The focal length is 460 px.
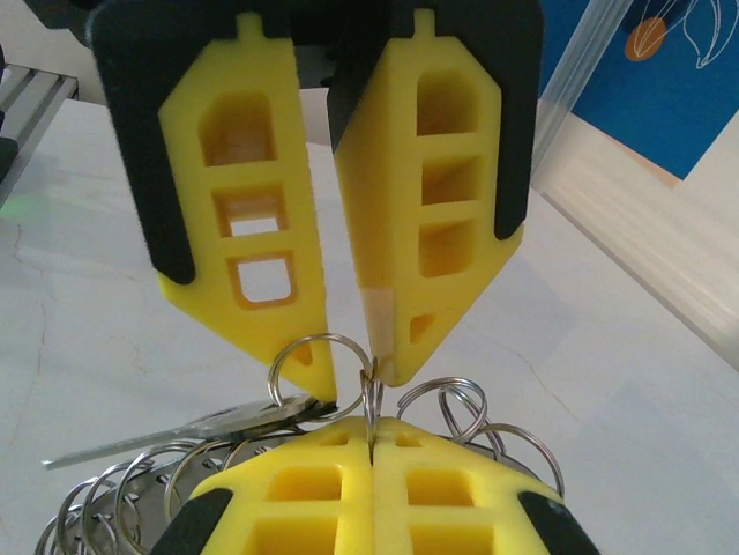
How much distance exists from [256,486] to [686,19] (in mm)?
803

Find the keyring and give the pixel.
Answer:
[370, 399]

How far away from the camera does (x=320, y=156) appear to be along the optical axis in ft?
2.025

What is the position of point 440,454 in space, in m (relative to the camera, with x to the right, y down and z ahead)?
(0.012, 0.029, 0.074)

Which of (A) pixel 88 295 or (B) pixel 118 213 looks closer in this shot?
(A) pixel 88 295

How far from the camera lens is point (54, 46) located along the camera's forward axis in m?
0.552

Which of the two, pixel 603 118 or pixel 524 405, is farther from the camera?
pixel 603 118

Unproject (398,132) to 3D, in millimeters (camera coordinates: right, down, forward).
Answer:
(5, -24, 74)

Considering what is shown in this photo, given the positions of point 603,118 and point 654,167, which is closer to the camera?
point 654,167

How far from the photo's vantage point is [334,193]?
0.539 meters

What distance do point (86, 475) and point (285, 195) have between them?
21.8 cm

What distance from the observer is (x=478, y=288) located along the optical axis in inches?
3.39

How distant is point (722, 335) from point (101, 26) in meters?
0.678

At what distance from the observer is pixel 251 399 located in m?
0.278

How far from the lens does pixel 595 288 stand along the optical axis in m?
0.554

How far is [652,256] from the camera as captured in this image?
0.628 m

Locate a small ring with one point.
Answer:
[319,369]

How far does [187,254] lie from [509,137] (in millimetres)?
57

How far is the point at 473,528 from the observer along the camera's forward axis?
0.059 m
